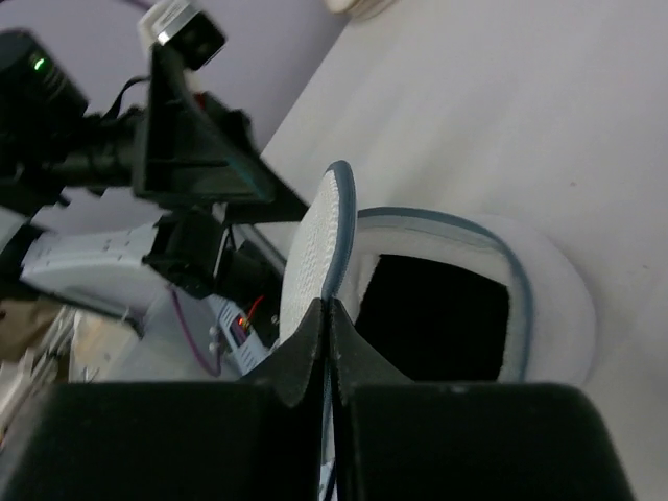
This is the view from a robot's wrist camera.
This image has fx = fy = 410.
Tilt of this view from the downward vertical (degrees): 52 deg
